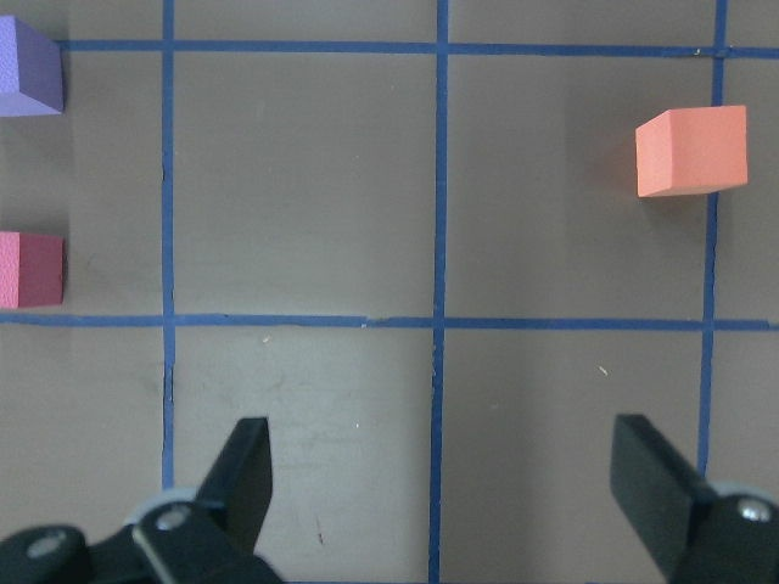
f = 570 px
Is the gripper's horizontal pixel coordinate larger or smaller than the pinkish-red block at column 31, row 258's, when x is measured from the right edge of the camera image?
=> Smaller
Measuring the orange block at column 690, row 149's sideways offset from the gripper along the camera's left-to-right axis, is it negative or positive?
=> Positive
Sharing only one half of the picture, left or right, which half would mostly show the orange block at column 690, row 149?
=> Right
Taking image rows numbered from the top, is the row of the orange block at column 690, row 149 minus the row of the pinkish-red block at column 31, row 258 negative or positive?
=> Negative
